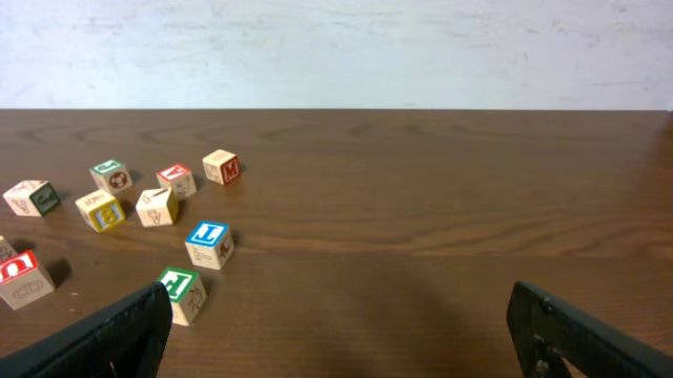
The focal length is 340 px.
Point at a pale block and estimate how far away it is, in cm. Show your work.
Pixel: (158, 208)
Edge pixels: (155, 189), (158, 225)
Size in pixels = √((158 - 155)² + (225 - 189)²) = 36 px
True size ≈ 3.9 cm
Distance = focal length · true size / size in pixels = 340 · 3.9 / 36 = 36.8 cm
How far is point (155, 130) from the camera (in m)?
0.542
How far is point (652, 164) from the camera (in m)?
0.448
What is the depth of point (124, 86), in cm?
59.3
